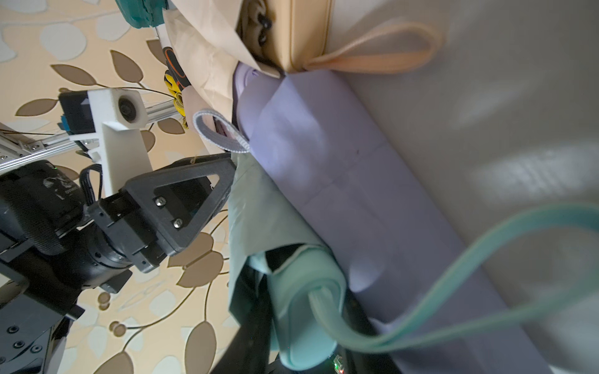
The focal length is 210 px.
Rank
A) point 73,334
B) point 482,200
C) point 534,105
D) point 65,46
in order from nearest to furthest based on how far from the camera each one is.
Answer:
point 534,105 → point 482,200 → point 65,46 → point 73,334

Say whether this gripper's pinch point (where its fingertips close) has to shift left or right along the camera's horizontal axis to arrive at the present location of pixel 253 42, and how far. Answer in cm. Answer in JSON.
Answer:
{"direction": "left", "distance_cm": 2.3}

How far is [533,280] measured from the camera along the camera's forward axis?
0.249 ft

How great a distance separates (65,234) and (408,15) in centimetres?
30.7

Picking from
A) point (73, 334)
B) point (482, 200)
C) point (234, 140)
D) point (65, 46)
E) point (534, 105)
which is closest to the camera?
point (534, 105)

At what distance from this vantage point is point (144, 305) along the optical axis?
600mm

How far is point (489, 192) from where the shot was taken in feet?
0.241

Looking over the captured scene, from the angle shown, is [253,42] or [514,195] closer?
[514,195]

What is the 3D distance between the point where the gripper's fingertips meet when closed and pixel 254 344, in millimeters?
34

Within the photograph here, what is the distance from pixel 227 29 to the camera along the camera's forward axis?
8.3 centimetres

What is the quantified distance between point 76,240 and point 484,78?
320 mm

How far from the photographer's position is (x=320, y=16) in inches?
3.48

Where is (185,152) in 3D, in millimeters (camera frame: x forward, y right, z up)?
(753, -425, 104)

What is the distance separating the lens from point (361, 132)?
0.080m

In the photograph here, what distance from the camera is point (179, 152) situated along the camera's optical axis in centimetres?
74.7

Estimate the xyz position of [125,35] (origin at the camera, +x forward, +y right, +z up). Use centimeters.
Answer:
(48.0, -41.0, 31.8)

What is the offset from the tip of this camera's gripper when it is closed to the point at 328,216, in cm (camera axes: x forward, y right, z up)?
(-1.2, 0.9, 3.9)

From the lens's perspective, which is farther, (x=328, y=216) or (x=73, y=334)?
(x=73, y=334)

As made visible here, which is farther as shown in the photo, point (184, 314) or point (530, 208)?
point (184, 314)

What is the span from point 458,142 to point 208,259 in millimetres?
739

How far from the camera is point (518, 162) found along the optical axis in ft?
0.207

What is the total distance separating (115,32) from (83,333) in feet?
2.303

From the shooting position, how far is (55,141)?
60.8cm

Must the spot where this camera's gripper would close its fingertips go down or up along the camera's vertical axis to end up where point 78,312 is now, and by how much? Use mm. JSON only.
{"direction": "down", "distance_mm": 72}

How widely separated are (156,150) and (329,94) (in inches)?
32.77

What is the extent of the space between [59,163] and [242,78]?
0.856 metres

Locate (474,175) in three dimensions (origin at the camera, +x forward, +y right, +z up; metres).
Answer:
(0.075, 0.061, 0.003)
